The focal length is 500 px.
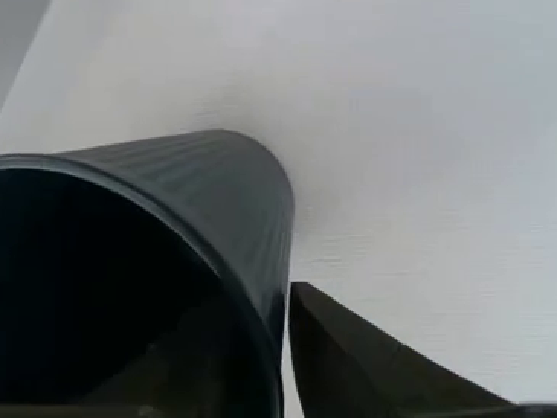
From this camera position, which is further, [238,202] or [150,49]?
[150,49]

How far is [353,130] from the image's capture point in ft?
0.536

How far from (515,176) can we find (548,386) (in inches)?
3.02

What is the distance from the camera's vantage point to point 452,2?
0.148m

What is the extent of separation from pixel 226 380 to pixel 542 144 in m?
0.124

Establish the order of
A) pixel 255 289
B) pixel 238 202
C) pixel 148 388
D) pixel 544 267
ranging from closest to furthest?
pixel 148 388 → pixel 255 289 → pixel 238 202 → pixel 544 267

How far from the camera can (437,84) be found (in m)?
0.156

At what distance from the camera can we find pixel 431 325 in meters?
0.181

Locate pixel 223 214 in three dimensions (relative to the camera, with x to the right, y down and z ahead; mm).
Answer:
(-10, 1, 90)

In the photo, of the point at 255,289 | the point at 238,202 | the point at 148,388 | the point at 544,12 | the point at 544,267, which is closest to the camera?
the point at 148,388

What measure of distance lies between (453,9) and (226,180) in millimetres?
87

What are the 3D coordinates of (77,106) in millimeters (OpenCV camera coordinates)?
(-74, -38, 173)

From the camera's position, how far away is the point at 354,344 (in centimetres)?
7.7

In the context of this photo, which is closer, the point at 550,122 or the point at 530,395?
the point at 550,122

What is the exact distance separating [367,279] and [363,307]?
1.1cm

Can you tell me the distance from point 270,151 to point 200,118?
0.088 ft

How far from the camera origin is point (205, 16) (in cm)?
15.8

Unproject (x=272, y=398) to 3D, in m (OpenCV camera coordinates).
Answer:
(-0.001, 0.032, 0.083)

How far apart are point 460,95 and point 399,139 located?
2.1 centimetres

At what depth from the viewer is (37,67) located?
0.170m

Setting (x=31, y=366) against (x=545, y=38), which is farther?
(x=545, y=38)

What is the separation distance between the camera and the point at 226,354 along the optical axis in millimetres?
81

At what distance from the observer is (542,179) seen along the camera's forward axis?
16.0 cm
